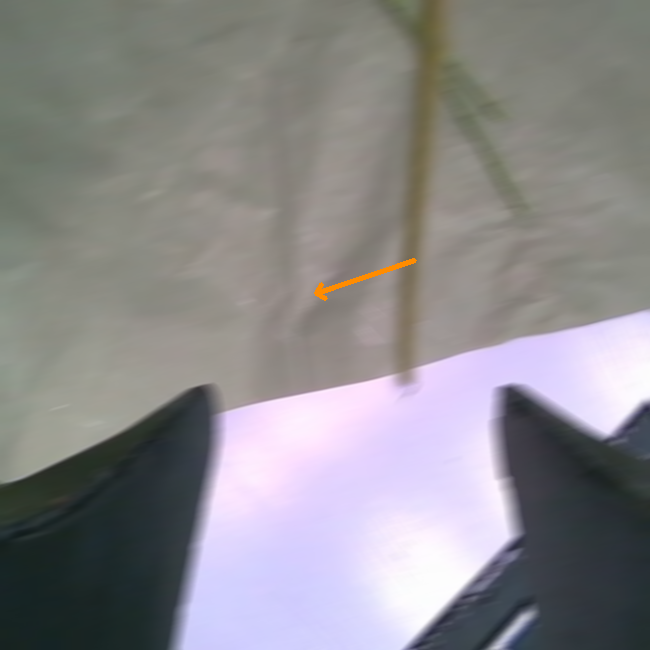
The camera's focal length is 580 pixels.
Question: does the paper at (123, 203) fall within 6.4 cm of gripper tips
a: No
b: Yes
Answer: a: No

